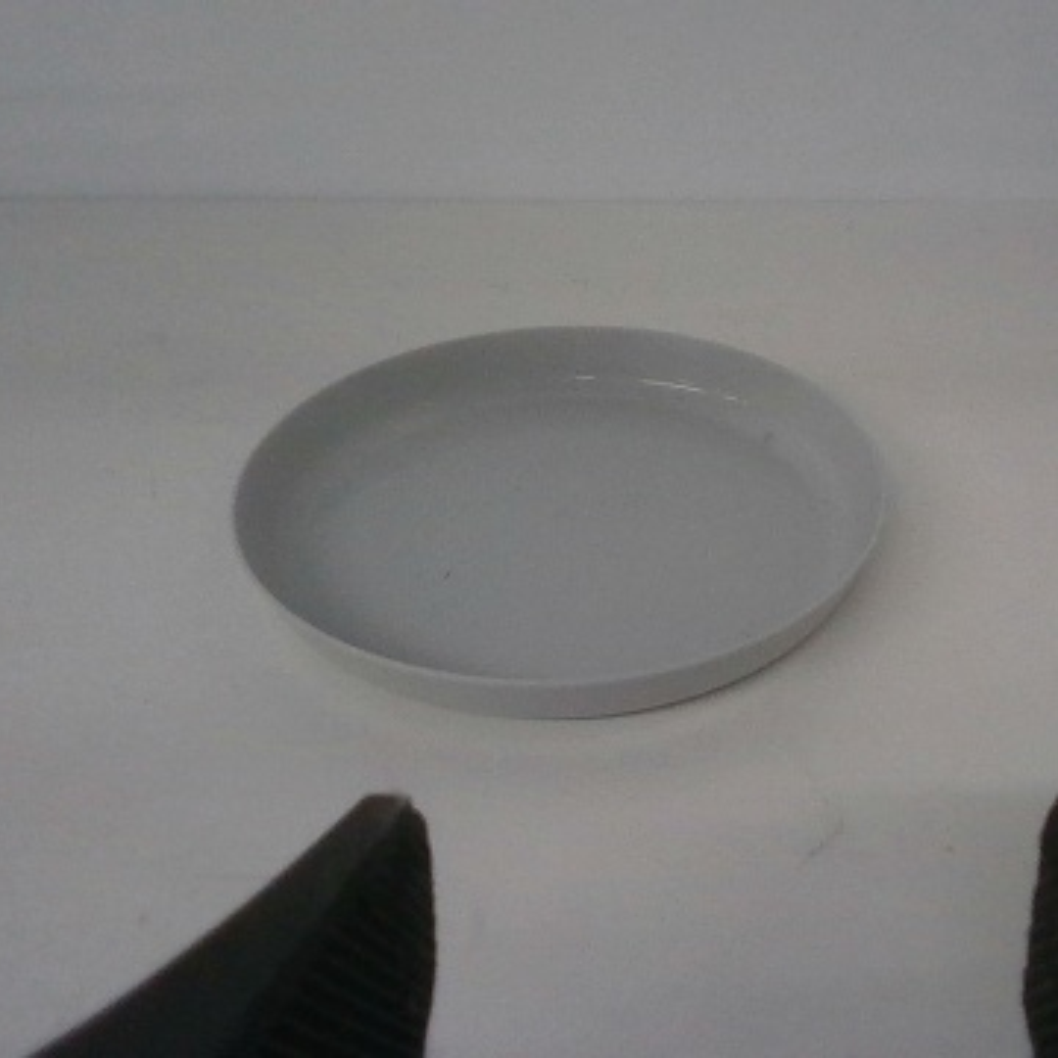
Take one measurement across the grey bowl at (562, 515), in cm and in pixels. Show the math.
True size ≈ 18.4 cm
Edges: (236, 523), (886, 523)
Size in pixels = 886 - 236 = 650 px
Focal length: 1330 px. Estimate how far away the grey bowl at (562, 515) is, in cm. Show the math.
Depth = focal length × true size / size in pixels = 1330 × 18.4 / 650 = 37.6 cm
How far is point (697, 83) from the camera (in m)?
0.594
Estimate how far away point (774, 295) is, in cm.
54.2
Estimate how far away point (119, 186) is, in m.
0.621
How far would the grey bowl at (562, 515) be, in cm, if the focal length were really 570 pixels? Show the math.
Depth = focal length × true size / size in pixels = 570 × 18.4 / 650 = 16.1 cm
